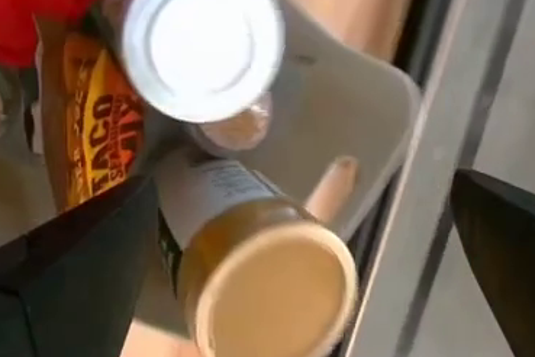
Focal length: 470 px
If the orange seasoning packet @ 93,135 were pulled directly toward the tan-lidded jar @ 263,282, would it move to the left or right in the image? Right.
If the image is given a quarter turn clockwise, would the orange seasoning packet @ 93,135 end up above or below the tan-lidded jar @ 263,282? Above.
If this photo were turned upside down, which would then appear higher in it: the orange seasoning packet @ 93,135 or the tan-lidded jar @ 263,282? The tan-lidded jar.
